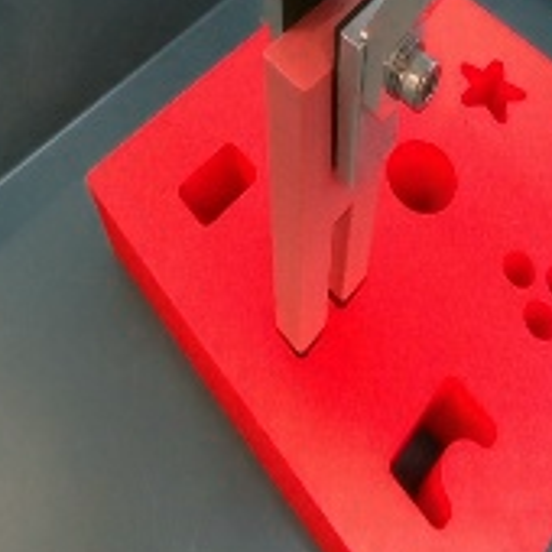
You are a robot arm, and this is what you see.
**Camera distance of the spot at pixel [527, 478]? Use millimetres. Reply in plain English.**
Somewhere near 191 mm.

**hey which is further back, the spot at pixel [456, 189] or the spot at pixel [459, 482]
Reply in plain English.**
The spot at pixel [456, 189] is deeper.

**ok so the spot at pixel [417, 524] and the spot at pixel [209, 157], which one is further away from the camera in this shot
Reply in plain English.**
The spot at pixel [209, 157], by depth.

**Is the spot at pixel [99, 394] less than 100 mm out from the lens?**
no

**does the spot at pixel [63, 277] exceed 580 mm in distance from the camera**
no

